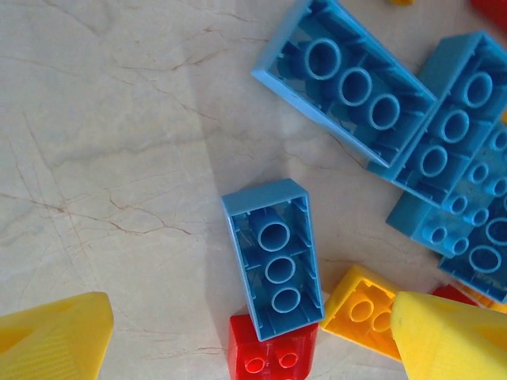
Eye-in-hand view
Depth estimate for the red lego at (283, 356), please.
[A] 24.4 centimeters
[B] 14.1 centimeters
[B] 14.1 centimeters
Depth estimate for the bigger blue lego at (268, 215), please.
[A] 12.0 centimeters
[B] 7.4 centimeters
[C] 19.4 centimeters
[A] 12.0 centimeters
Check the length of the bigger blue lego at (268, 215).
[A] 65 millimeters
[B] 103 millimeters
[A] 65 millimeters
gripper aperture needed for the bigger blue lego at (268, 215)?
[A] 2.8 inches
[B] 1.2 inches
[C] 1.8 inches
[B] 1.2 inches
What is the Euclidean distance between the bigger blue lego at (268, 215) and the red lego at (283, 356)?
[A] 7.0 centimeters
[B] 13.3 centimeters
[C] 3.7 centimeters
[A] 7.0 centimeters
